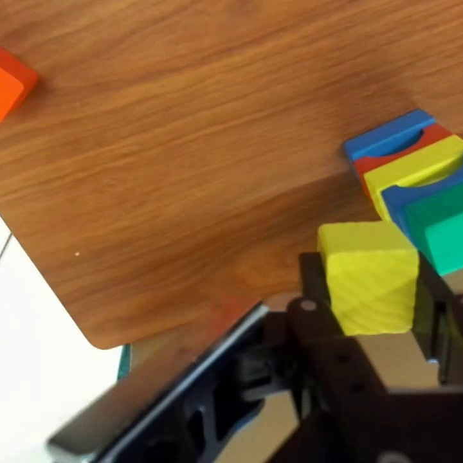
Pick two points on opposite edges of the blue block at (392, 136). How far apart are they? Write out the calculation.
Physical size: about 6.2 cm
Edges: (348, 157), (433, 118)
Size in pixels = sqrt((433 - 348)^2 + (157 - 118)^2) = 94 px
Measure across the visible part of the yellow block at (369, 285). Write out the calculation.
Physical size: about 4.1 cm
Edges: (366, 222), (372, 333)
Size in pixels = sqrt((372 - 366)^2 + (333 - 222)^2) = 111 px
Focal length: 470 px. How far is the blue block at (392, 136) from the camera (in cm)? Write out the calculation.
Depth = focal length * physical size / size in pixels = 470 * 6.2 / 94 = 31.0 cm
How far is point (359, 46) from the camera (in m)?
0.313
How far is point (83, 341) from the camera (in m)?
1.300
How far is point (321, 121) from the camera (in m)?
0.335
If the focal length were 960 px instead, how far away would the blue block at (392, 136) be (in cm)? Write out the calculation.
Depth = focal length * physical size / size in pixels = 960 * 6.2 / 94 = 63.3 cm
